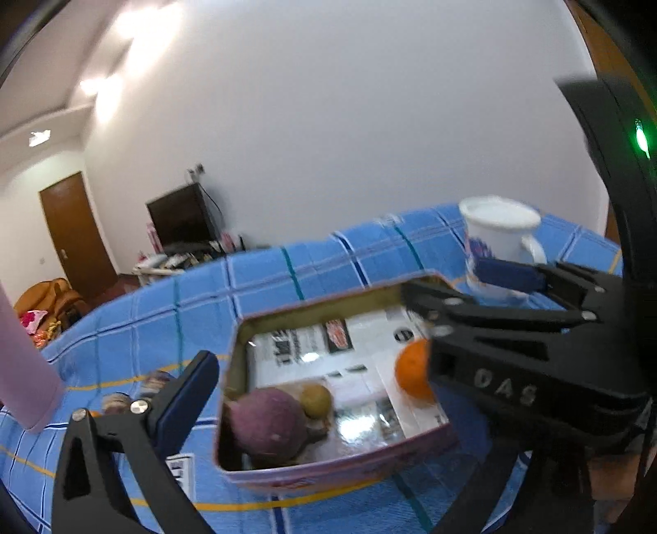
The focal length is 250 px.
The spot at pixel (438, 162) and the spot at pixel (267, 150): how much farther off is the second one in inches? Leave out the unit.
12.1

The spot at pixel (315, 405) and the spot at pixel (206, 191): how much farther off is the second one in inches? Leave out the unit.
56.4

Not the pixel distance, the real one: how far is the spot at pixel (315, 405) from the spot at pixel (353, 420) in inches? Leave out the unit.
1.2

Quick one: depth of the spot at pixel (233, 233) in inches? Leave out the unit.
66.4

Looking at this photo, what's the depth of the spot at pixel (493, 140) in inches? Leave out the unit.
31.0

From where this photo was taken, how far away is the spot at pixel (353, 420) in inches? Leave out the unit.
6.4

